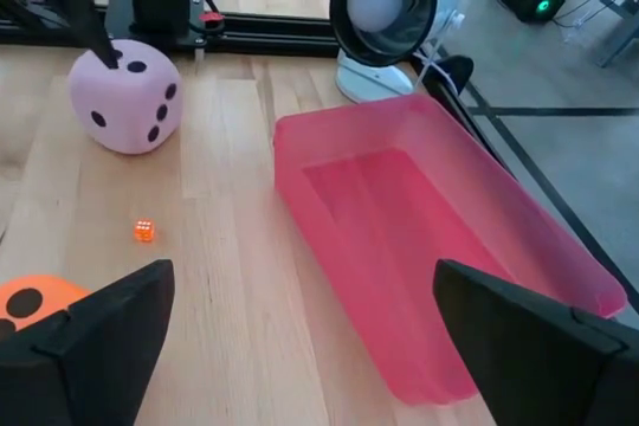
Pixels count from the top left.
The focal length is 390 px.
Input: With the orange die at (144, 226) as the goal, is the required motion of the pink-red tray at (405, 200) to the left or to the right in the image?
Output: Left
Input: Does the pink die at (126, 98) span more than 7 centimeters in width? (yes/no)
Output: Yes
Input: Up or down: where is the pink die at (126, 98) in the image relative to the pink-red tray at (405, 200)?
Output: Up
Input: Which way, left or right, should the pink-red tray at (405, 200) be dragged across the image to reach the pink die at (126, 98)?
Output: Left
Input: As the frame is displayed, does the pink die at (126, 98) sit down or up from the orange die at (144, 226)?
Output: Up
